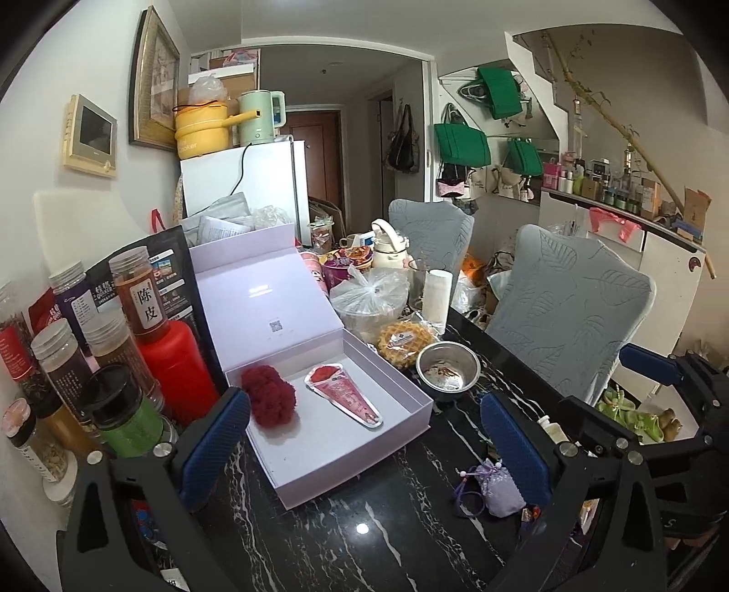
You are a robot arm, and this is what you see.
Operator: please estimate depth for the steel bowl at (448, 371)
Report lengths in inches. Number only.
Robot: 17.7
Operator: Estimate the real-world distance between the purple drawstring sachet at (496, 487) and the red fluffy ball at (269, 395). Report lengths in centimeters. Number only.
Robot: 30.6
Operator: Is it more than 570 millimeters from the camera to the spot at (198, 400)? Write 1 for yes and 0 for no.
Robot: 0
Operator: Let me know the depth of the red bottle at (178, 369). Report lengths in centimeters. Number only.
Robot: 30.2
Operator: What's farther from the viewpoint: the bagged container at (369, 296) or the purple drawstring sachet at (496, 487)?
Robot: bagged container
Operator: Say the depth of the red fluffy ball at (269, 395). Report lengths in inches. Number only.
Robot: 13.7
